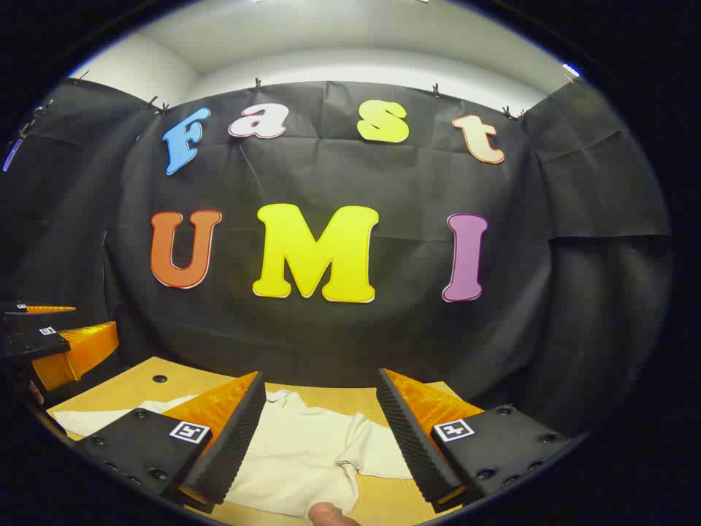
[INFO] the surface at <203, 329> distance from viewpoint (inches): 25.5
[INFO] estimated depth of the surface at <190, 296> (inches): 25.8
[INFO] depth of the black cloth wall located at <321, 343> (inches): 26.6
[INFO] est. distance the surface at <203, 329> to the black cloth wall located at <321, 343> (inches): 16.1
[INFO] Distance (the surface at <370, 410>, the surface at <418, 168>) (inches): 35.6
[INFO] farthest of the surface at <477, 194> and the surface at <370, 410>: surface at <477, 194>
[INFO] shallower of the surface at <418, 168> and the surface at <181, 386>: surface at <181, 386>
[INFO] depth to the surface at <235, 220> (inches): 27.2
